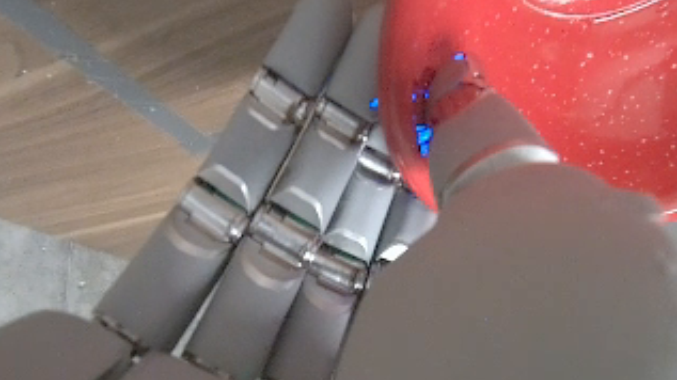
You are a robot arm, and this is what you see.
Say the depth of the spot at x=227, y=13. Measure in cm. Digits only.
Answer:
21
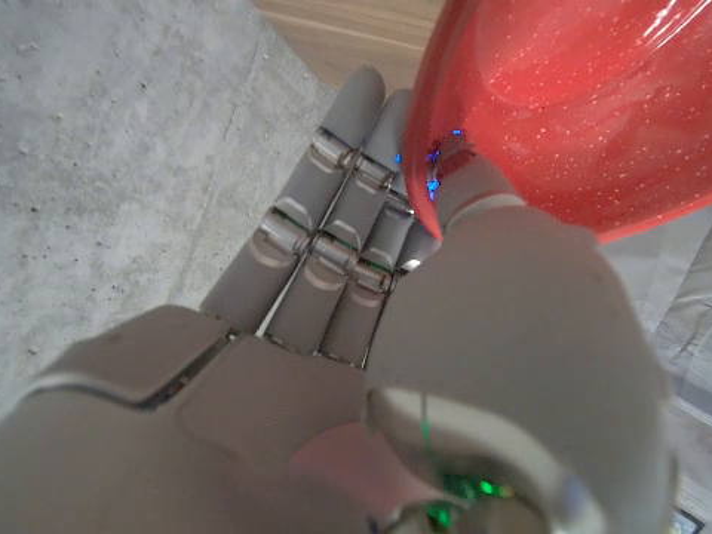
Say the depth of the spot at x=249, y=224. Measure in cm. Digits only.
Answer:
58
